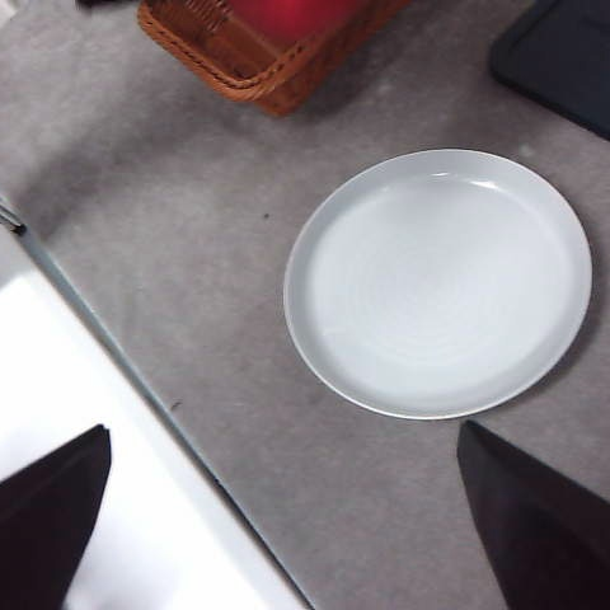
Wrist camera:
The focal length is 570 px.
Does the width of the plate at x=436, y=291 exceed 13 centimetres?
yes
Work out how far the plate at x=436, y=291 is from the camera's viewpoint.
36.7 centimetres
